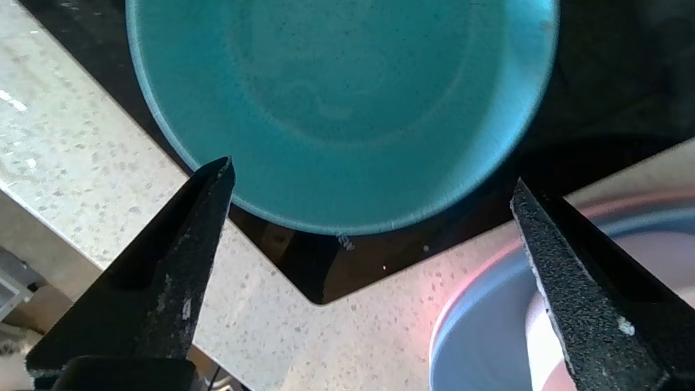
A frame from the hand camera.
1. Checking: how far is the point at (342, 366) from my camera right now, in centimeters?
27.8
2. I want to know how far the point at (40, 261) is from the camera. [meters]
1.374
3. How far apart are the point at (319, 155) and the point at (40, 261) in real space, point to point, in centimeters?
163.5
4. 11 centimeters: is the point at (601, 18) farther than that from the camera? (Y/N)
Y
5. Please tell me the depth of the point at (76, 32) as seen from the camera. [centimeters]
16.5
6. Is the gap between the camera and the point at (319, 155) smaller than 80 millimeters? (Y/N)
N
